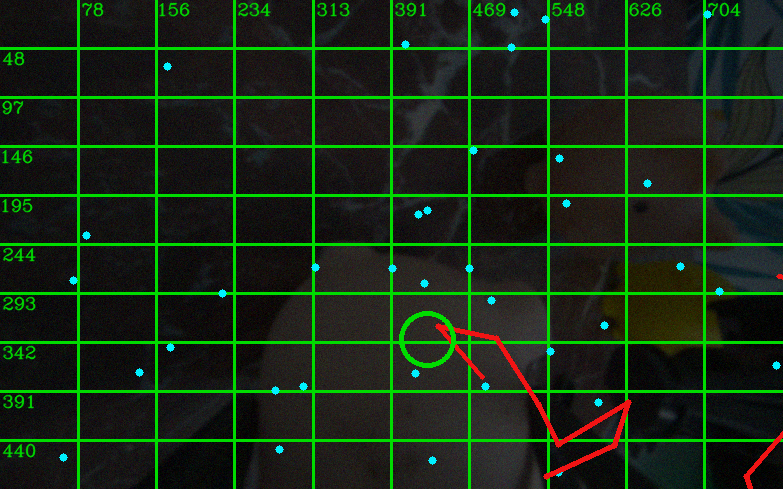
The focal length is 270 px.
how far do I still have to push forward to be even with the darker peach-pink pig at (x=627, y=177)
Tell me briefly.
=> 10.7 cm ahead.
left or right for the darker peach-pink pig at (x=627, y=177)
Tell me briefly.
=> right
